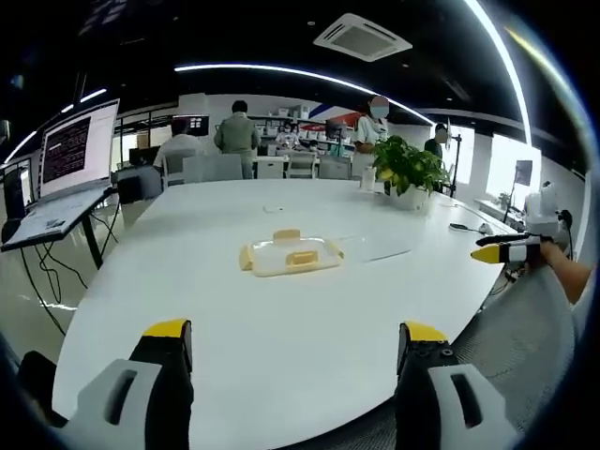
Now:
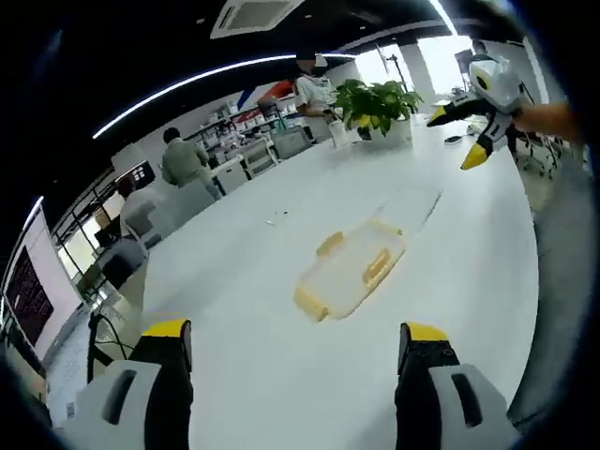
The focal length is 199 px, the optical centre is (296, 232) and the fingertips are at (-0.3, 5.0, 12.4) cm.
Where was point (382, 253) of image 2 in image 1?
[311, 252]
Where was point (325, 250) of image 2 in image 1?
[279, 237]
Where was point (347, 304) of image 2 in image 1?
[267, 270]
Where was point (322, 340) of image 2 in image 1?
[236, 283]
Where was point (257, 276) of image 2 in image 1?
[230, 232]
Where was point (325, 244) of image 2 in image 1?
[281, 232]
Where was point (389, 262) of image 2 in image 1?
[316, 262]
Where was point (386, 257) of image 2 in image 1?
[313, 256]
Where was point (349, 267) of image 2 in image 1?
[283, 249]
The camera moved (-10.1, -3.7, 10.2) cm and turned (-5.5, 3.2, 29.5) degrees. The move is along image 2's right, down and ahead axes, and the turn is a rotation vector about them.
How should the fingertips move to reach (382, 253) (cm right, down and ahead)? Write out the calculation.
Same point in image 1: (311, 252)
Lens distortion: too large to triangulate
Depth ≈ 25.2 cm
Right of the camera ≈ 11.7 cm
Down from the camera ≈ 2.9 cm
Offset = (right, down, depth) - fingertips = (11.7, 2.9, 25.2) - (-0.3, 5.0, 12.4) = (12.0, -2.1, 12.8) cm
Between the fingers? no
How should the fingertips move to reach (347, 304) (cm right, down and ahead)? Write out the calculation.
Same point in image 1: (267, 270)
Lens distortion: small
Corrected for the turn = (267, 270) rotated by (5.5, -3.2, -29.5) degrees = (274, 263)
Parallax in x = 274 - 347 = -73 px
Pixels from centre = 274 - 296 = -22 px
Depth = (focal length · move right - pixels from centre · move ahead) / parallax = (199 · (-10.1) - (-22) · 10.2) / (-73) = (-2009.9 - (-224.4)) / (-73) = -1785.5 / (-73) = 24.5 cm
Right of the camera ≈ 6.7 cm
Down from the camera ≈ 9.5 cm
Offset = (right, down, depth) - fingertips = (6.7, 9.5, 24.5) - (-0.3, 5.0, 12.4) = (7.0, 4.5, 12.1) cm
Between the fingers? no
